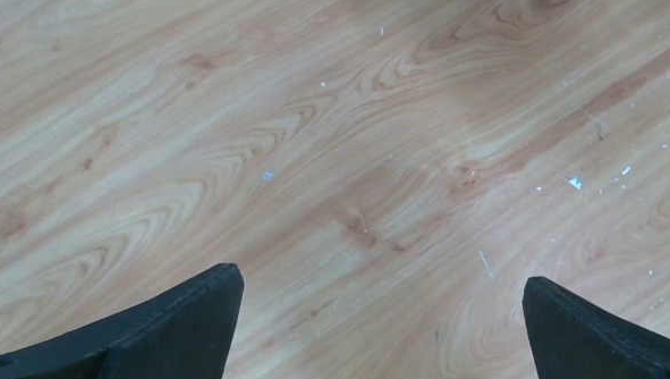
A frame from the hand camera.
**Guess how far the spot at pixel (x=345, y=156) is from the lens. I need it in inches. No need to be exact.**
15in

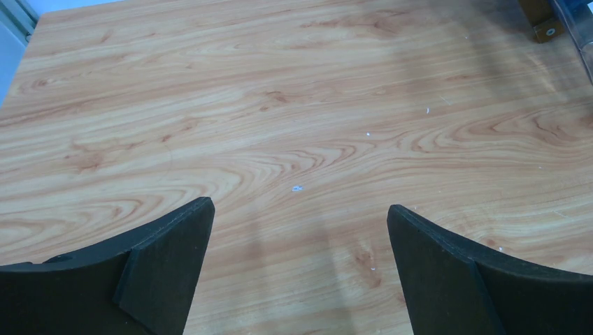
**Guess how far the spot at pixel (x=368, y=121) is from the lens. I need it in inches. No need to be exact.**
11in

